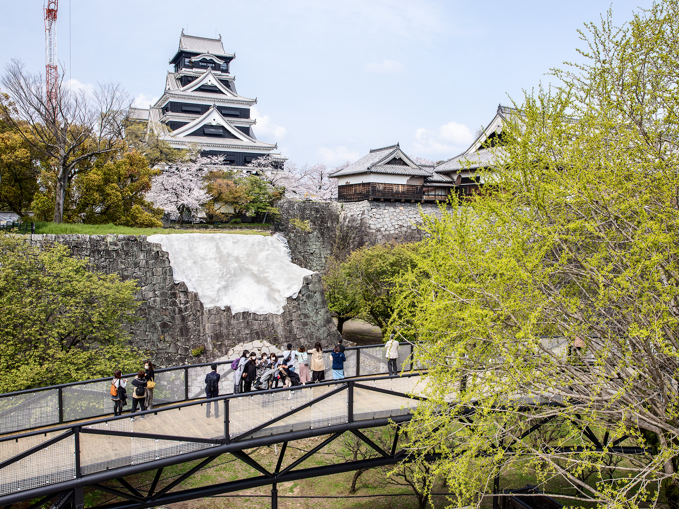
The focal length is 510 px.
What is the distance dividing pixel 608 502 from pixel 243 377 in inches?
315

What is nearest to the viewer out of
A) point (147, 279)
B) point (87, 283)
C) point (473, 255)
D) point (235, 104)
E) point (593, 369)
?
point (593, 369)

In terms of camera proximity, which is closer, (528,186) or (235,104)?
(528,186)

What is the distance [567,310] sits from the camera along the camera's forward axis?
8.31m

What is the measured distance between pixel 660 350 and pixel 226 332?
17781 mm

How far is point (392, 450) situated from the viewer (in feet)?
35.6

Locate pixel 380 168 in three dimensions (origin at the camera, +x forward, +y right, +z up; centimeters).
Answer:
(3482, 280, 586)

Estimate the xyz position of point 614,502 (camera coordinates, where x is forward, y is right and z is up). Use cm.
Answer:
(649, 359, -325)

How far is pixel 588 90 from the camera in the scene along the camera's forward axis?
10.1 meters

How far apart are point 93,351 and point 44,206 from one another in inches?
490

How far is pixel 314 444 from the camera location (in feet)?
59.5

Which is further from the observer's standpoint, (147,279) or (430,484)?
(147,279)

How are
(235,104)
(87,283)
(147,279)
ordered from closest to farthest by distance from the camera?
1. (87,283)
2. (147,279)
3. (235,104)

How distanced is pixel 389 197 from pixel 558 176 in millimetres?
25422

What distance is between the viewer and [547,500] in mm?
13759

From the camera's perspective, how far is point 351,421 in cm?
1023

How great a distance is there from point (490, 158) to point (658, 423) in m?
25.8

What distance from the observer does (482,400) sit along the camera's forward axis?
348 inches

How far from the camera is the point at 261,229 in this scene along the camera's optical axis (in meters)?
29.8

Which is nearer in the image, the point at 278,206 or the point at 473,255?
the point at 473,255

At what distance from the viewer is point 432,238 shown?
1452cm

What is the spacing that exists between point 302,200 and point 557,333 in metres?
23.1

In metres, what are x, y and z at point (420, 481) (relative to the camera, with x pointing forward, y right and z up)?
(13.14, 2.12, -5.95)
